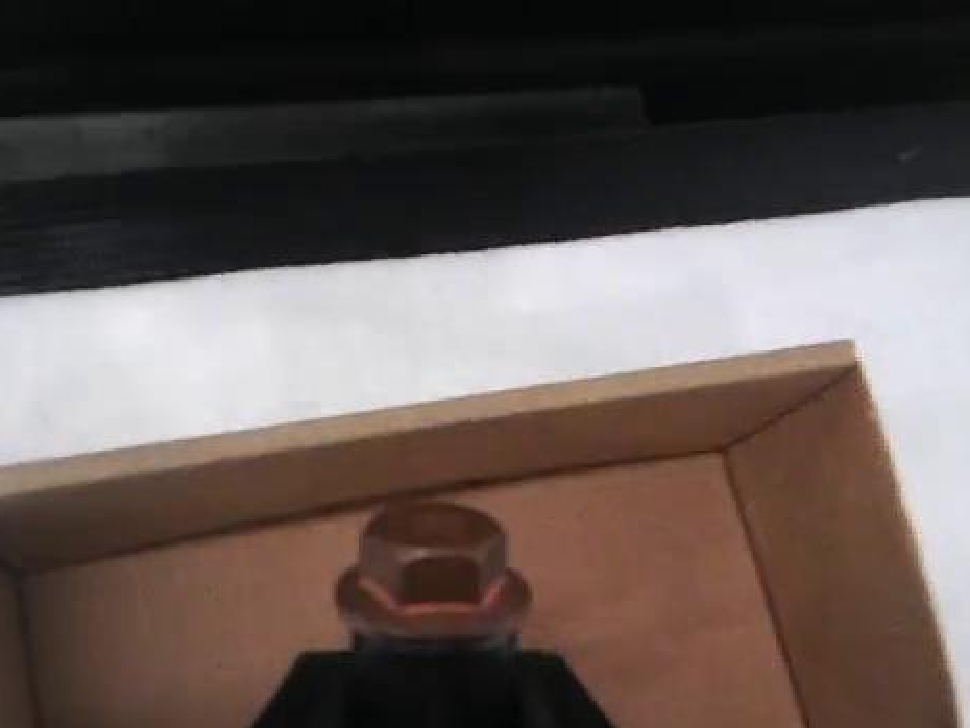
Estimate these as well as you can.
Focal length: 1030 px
Can you estimate how wide the copper bolt @ column 428, row 578 actually is? Reply in plain English.
roughly 1.6 cm
How long would a straight line from the white cloth @ column 960, row 297 to the copper bolt @ column 428, row 578 be? Reply in plain English.
approx 21.1 cm
Looking at this photo, is the white cloth @ column 960, row 297 or the cardboard box @ column 710, row 541 farther from where the picture was taken? Reply in plain English.
Looks like the white cloth.
